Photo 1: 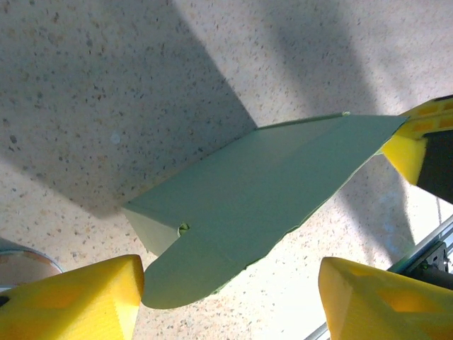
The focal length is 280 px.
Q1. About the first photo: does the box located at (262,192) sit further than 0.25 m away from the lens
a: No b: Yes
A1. a

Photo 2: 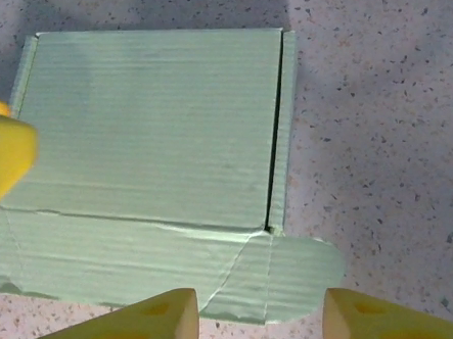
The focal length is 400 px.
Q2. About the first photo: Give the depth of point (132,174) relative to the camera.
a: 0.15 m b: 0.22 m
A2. b

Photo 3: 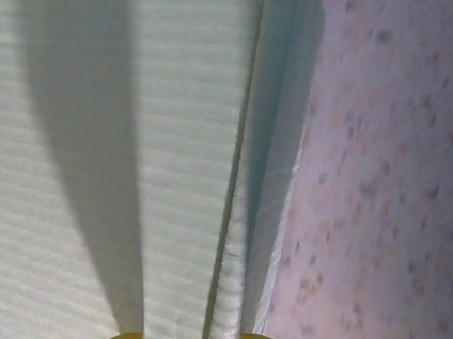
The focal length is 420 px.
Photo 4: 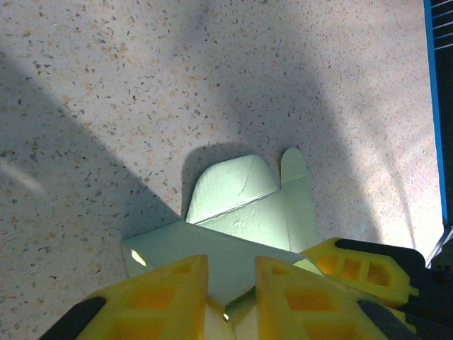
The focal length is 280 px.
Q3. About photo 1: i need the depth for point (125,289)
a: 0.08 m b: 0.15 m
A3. a

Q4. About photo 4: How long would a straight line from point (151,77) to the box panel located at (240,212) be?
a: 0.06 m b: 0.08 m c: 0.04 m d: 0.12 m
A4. d

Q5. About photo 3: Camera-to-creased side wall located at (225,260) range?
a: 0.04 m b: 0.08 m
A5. b

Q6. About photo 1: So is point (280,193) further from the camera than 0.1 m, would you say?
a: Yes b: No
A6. a

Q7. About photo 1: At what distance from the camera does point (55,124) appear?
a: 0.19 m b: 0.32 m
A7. a

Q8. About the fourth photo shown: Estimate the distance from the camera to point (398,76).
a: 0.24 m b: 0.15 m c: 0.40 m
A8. c

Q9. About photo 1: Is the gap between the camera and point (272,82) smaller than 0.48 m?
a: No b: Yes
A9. b

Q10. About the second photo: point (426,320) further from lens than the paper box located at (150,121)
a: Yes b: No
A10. b

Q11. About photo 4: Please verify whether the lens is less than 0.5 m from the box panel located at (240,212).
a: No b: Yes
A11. b

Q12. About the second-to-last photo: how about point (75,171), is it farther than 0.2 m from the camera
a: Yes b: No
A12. b

